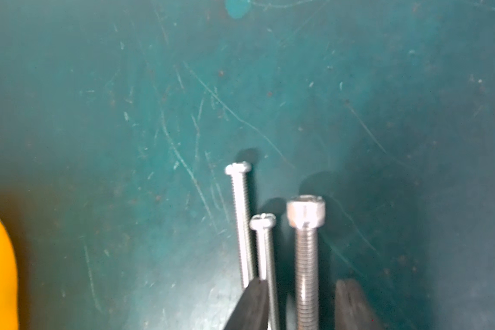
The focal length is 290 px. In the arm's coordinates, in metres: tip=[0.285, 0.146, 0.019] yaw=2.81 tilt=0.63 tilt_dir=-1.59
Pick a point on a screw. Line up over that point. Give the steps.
Screw: pixel (305, 208)
Where the gripper would land: (291, 298)
Error right in the picture ≈ 0.005 m
Error up in the picture ≈ 0.028 m
Picture right, in the arm's axes = (cos(yaw), sin(yaw)) = (cos(2.81), sin(2.81)) = (-0.946, 0.326)
Picture up, in the arm's axes = (-sin(yaw), cos(yaw)) = (-0.326, -0.946)
Move = error right * picture right + error up * picture up = 0.005 * (-0.946, 0.326) + 0.028 * (-0.326, -0.946) = (-0.014, -0.025) m
New position = tip + move = (0.285, 0.146) + (-0.014, -0.025) = (0.271, 0.121) m
Length of the move = sqrt((-0.014)^2 + (-0.025)^2) = 0.029 m
Lined up before the move (within 0.02 m)? 0.029 >= 0.02, so no
